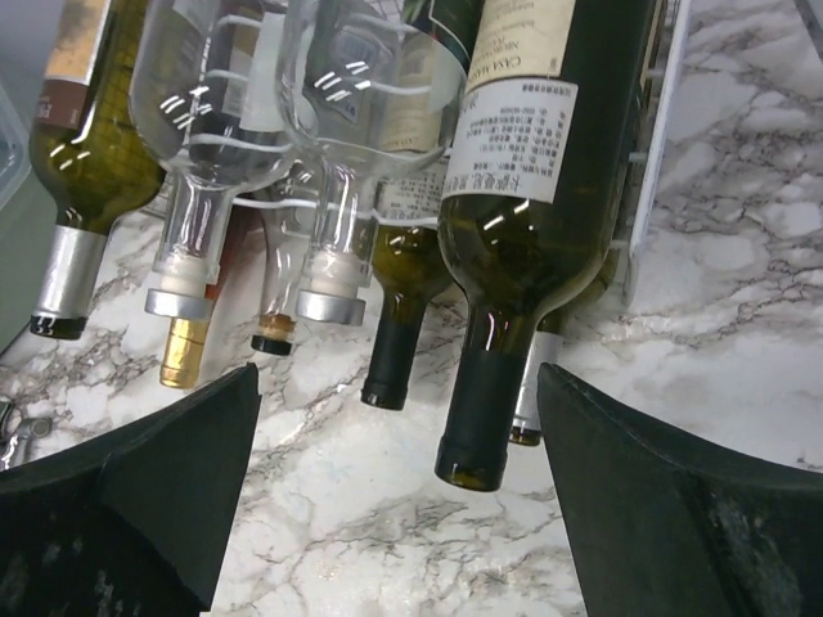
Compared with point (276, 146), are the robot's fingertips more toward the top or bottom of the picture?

The robot's fingertips are closer to the bottom edge than point (276, 146).

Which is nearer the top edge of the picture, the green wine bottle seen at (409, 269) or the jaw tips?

The green wine bottle seen at (409, 269) is nearer the top of the picture than the jaw tips.

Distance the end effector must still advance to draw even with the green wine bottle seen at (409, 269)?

Something like 14.9 centimeters.

